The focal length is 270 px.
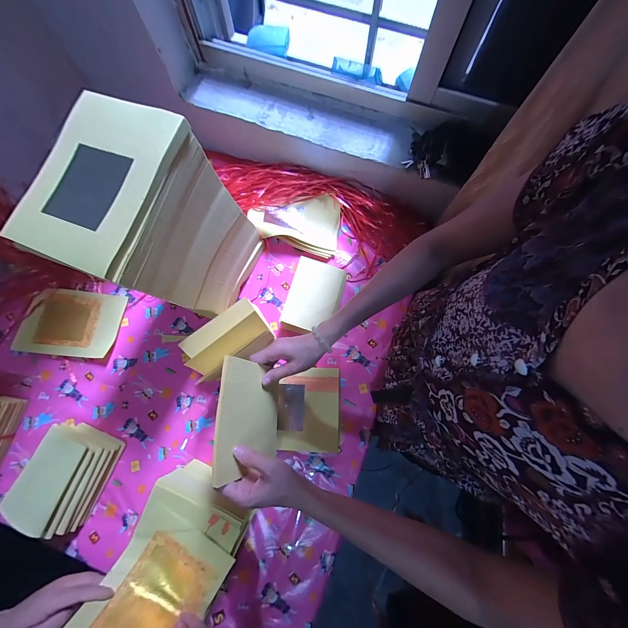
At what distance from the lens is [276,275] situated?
700mm

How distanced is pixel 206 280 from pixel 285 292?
206 millimetres

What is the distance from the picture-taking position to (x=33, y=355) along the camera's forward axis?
639mm

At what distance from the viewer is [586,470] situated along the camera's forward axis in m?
0.172

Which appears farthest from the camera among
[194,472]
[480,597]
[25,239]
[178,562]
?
[194,472]

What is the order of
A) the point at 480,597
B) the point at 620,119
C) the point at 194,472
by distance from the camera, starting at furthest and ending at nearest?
the point at 194,472 > the point at 480,597 > the point at 620,119

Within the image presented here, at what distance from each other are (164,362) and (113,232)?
1.302 ft

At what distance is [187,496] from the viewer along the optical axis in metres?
0.457

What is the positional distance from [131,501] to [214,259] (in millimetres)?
538

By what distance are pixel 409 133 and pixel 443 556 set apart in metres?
0.762

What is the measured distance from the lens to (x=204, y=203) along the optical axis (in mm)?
453

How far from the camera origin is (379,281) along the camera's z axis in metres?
0.420

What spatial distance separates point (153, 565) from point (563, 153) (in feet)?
2.428

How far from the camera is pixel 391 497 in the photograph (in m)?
1.223

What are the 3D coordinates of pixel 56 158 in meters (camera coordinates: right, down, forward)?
(-0.344, -0.208, 0.362)

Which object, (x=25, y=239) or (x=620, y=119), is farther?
(x=25, y=239)

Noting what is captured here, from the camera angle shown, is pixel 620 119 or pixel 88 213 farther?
pixel 88 213

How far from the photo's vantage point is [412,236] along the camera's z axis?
27.31 inches

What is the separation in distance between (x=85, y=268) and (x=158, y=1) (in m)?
0.638

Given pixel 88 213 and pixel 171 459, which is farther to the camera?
pixel 171 459

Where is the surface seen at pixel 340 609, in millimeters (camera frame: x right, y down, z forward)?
(109, 1203, 1105)

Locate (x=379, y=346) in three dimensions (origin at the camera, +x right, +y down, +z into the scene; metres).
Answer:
(0.157, 0.078, 0.652)

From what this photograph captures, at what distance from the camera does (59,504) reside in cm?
51.8
